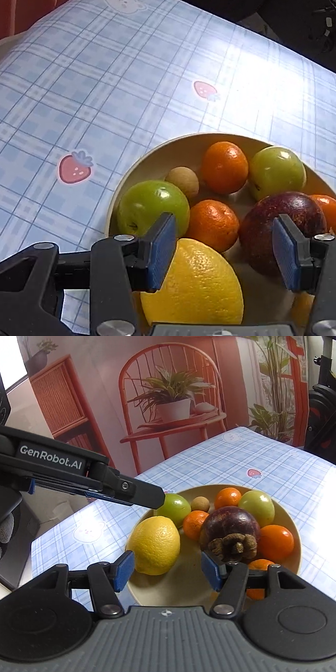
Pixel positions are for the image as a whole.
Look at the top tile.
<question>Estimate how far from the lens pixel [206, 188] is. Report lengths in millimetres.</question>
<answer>approx. 290mm</answer>
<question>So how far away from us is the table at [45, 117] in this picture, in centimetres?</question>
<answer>approx. 29.5cm</answer>
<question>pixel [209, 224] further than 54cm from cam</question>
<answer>no</answer>
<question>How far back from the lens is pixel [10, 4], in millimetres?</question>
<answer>approx. 719mm</answer>
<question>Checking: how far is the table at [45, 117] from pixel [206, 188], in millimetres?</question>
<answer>approx. 147mm</answer>
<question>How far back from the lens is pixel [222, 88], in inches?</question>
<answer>approx. 14.8in</answer>
